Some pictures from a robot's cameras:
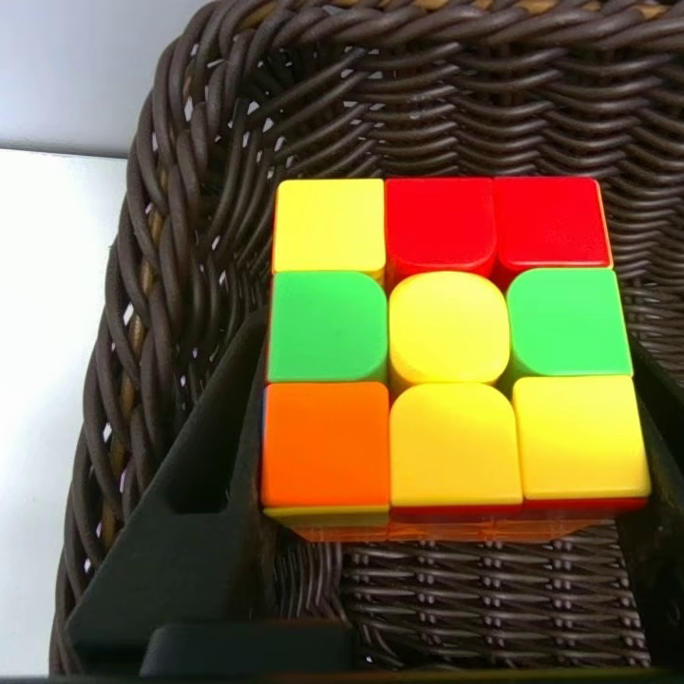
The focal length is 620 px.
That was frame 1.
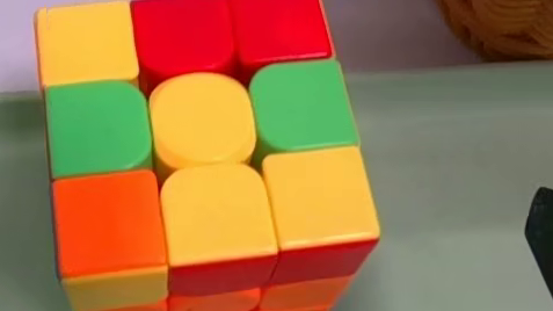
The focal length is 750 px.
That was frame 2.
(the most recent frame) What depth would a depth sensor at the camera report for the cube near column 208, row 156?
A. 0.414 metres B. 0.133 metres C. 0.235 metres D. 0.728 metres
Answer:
B
